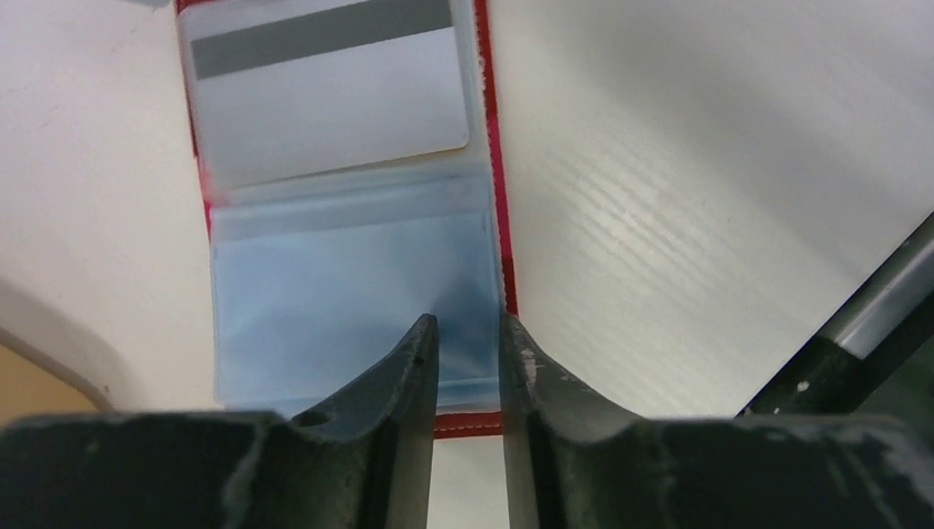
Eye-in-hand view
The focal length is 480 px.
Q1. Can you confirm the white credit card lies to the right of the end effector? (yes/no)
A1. No

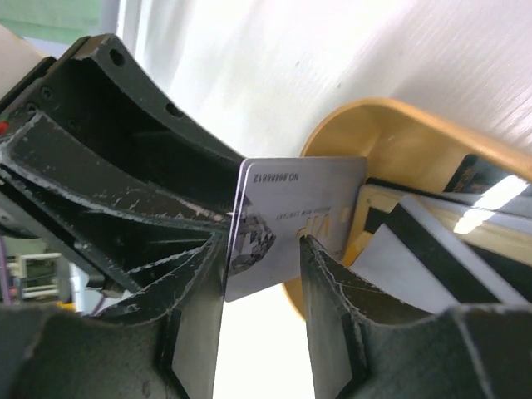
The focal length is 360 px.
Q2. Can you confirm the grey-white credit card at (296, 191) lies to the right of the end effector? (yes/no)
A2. Yes

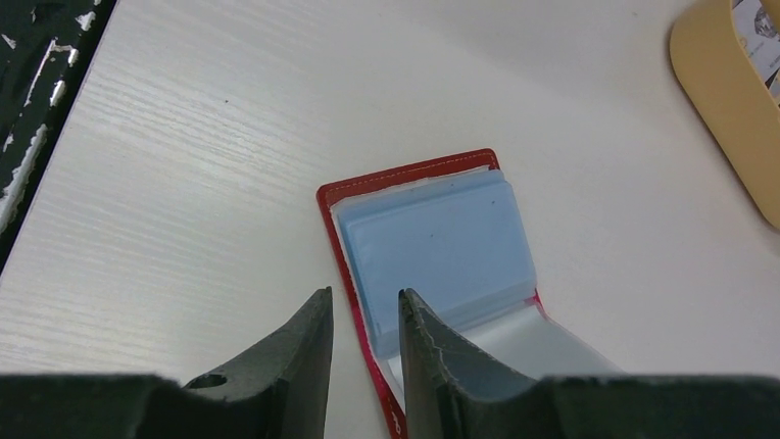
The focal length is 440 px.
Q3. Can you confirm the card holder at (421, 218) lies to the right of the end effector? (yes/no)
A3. Yes

